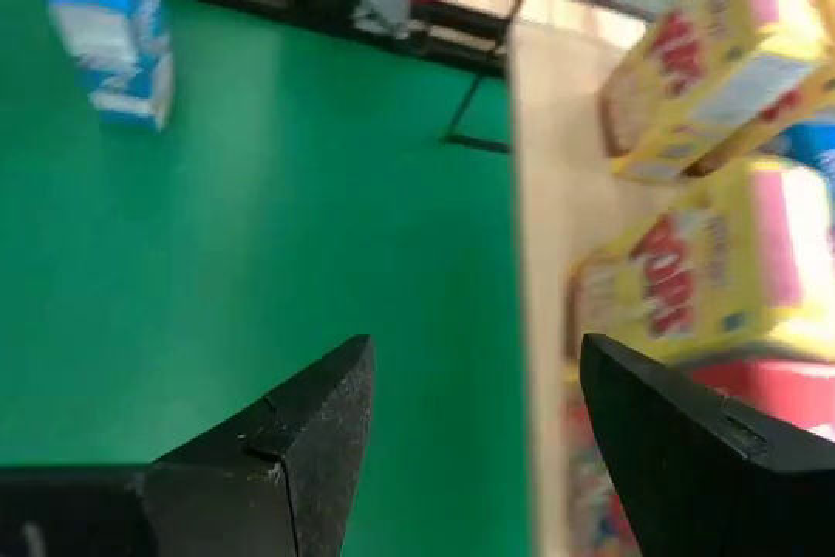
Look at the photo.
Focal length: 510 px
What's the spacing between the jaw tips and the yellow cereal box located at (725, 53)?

229 mm

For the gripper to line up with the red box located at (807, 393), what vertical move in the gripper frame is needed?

down 35 mm

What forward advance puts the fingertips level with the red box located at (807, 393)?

39 mm

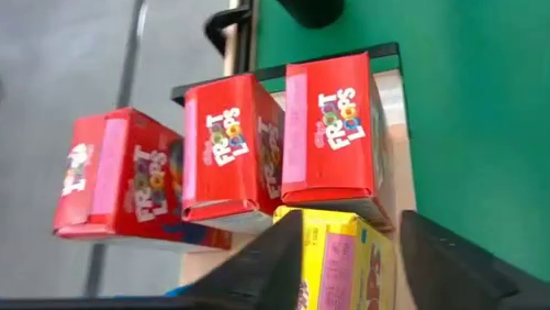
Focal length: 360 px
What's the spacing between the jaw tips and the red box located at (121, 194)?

142 mm

